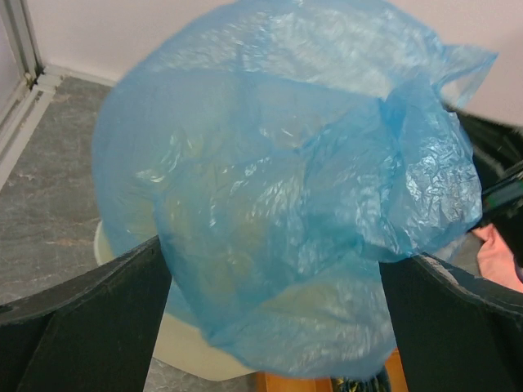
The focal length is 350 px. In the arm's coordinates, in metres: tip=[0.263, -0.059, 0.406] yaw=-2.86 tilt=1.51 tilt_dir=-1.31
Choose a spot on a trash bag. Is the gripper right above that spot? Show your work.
Trash bag: at (282, 147)
Going straight down, the gripper lands at: (274, 241)
Gap right in the image: about -0.006 m (as if seen from straight overhead; perspective puts the point's pixel right of the landing spot)
Gap up in the image: about 0.030 m
Image right, in the arm's axes = (cos(yaw), sin(yaw)) = (cos(-2.86), sin(-2.86)) = (-0.961, -0.278)
Image up, in the arm's axes = (-sin(yaw), cos(yaw)) = (0.278, -0.961)
Move = gap right * image right + gap up * image up = -0.006 * (-0.961, -0.278) + 0.030 * (0.278, -0.961) = (0.014, -0.027) m
New position = tip + move = (0.263, -0.059) + (0.014, -0.027) = (0.277, -0.086) m
Length of the move = sqrt(0.014^2 + (-0.027)^2) = 0.030 m
Lined up (within 0.02 m)? 0.030 >= 0.02, so no
